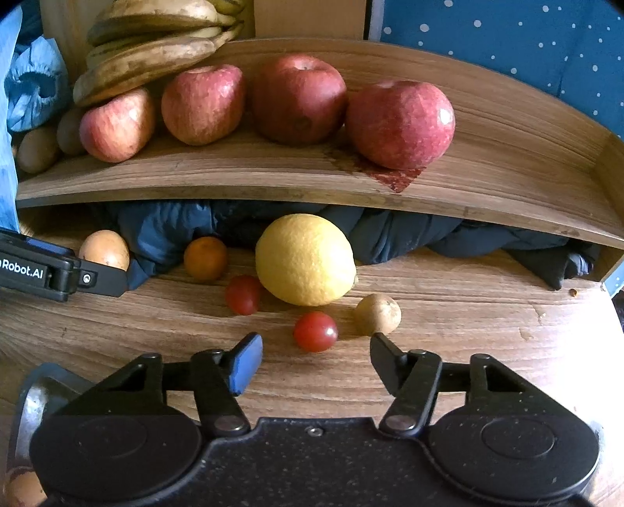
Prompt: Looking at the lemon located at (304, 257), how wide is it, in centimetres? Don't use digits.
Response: six centimetres

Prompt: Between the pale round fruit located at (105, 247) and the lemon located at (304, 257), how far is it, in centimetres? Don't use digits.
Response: fifteen centimetres

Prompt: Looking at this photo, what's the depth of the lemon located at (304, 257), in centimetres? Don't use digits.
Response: sixteen centimetres

